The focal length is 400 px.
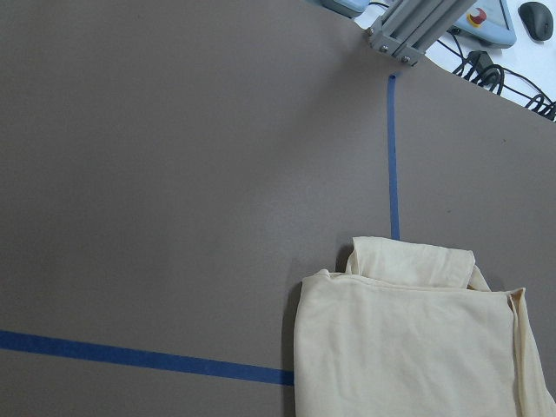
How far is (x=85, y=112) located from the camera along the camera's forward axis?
0.307 m

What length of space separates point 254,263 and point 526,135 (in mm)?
452

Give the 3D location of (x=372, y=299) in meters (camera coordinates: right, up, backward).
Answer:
(0.079, -0.075, -0.343)

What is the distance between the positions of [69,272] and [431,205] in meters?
0.341

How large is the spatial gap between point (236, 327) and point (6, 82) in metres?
0.244

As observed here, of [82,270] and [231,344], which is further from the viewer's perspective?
[231,344]

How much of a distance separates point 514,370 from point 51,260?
1.344 feet

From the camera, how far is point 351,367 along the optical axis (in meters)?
0.315

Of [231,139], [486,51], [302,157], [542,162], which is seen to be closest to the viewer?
[231,139]

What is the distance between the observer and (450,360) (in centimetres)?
35.5

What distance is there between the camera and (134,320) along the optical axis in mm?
267

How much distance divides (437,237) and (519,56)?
678mm

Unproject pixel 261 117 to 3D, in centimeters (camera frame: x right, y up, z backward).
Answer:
(-1.6, 8.6, -37.4)

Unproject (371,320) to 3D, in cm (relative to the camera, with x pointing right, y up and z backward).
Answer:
(7.8, -9.2, -33.9)

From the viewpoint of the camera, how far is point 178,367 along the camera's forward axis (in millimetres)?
267

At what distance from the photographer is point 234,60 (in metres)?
0.387

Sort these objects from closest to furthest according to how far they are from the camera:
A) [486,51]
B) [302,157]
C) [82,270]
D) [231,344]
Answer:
[82,270]
[231,344]
[302,157]
[486,51]

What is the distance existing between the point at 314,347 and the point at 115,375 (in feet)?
0.462

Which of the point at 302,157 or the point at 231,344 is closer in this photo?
the point at 231,344

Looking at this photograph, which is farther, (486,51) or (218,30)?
(486,51)

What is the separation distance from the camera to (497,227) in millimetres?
455

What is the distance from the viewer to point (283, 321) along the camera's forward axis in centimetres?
31.1

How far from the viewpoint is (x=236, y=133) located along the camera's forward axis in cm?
35.6
